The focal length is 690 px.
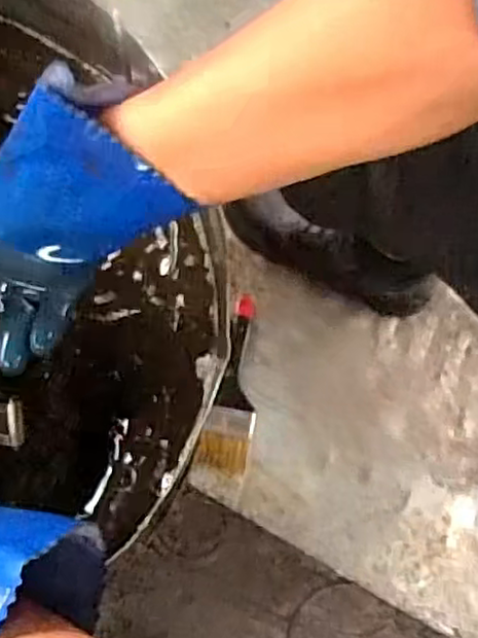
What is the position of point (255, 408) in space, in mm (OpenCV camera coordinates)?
(17, 103, 808)

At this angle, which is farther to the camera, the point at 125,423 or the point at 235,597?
the point at 235,597

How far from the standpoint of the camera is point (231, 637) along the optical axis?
0.76 meters

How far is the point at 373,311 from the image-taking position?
0.87 metres

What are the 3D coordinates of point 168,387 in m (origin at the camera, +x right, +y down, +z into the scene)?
(-0.054, 0.052, 0.518)

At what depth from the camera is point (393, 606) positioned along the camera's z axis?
0.77 metres

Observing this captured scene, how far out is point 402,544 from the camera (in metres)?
0.80

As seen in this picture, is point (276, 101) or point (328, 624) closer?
point (276, 101)

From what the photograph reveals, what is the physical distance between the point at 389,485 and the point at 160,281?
42.1 cm

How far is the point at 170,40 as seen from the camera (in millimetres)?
973

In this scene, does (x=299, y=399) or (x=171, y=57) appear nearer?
(x=299, y=399)

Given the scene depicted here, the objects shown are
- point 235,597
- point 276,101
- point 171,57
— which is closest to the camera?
point 276,101

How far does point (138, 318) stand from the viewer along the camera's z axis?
20.92 inches

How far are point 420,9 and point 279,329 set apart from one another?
0.57m

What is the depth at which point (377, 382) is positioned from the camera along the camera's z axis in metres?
0.85

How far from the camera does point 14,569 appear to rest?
0.932 feet

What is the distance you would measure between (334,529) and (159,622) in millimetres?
217

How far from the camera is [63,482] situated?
486 millimetres

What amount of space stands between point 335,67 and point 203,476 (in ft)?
1.82

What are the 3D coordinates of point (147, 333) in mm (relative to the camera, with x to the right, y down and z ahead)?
(-71, 12, 529)

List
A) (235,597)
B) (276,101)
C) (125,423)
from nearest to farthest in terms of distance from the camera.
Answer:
(276,101) < (125,423) < (235,597)

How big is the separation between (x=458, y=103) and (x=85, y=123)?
175 millimetres

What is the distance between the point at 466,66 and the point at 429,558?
24.61 inches
